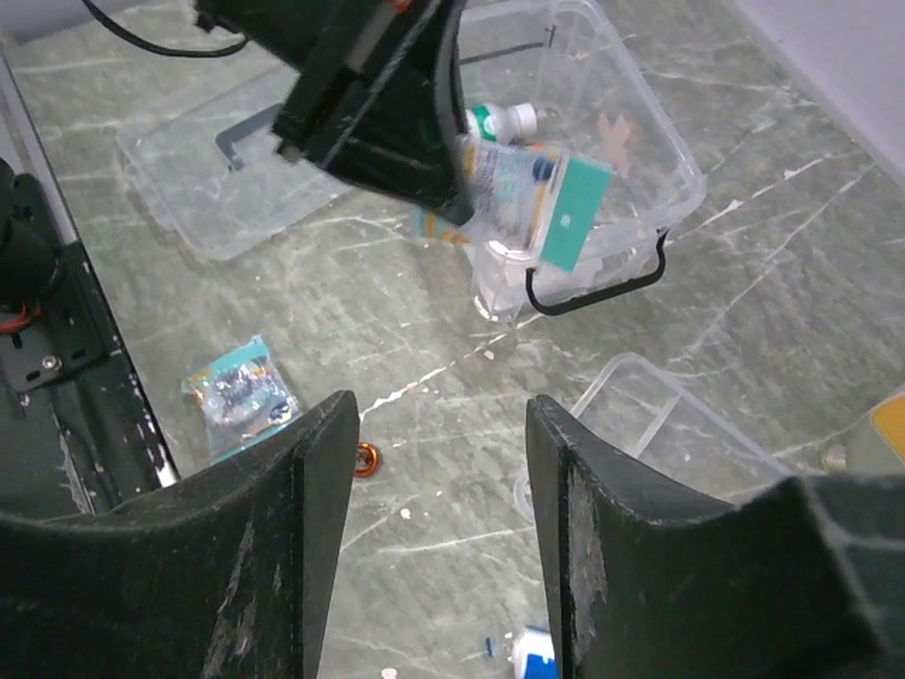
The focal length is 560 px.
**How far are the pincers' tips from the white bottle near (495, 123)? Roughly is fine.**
0.40 meters

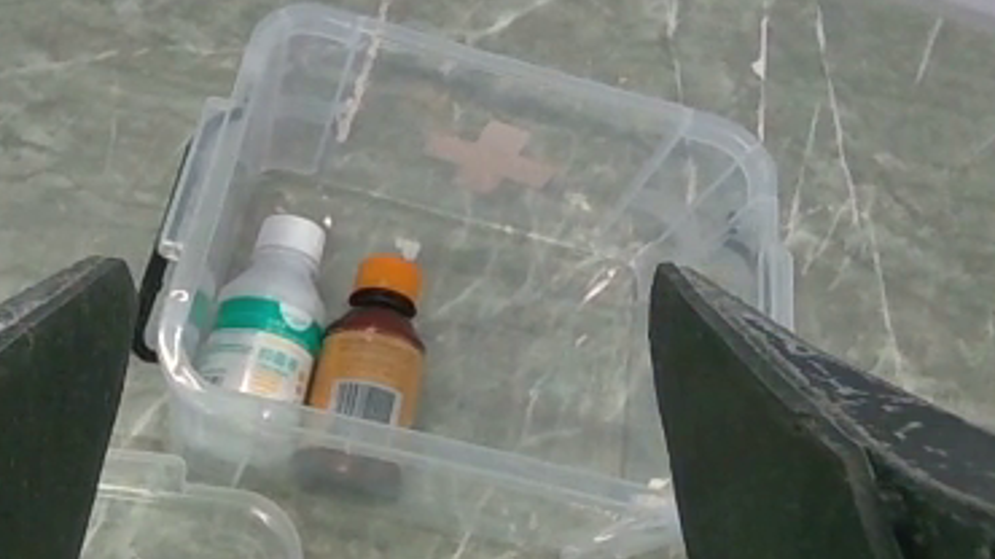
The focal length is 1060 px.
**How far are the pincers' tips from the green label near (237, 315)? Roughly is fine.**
0.29 meters

